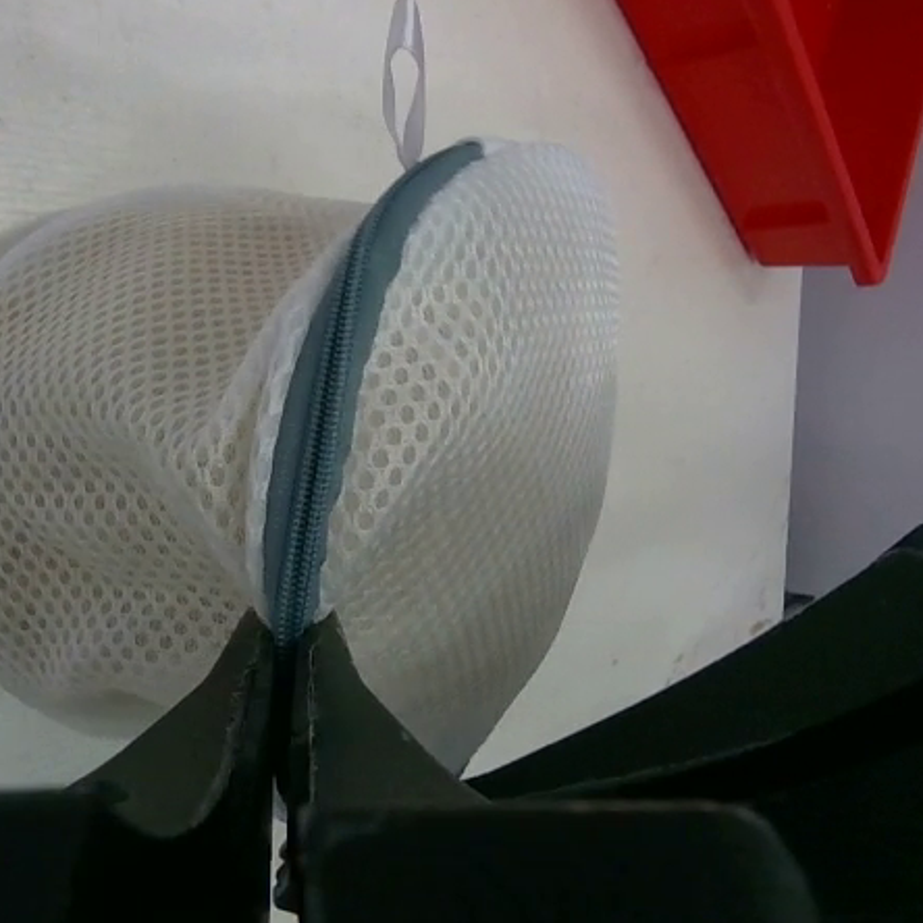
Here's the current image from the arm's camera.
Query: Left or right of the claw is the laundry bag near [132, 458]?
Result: Left.
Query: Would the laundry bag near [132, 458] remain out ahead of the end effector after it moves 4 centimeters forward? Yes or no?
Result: No.
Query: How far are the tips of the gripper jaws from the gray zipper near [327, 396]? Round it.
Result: 4 centimeters.
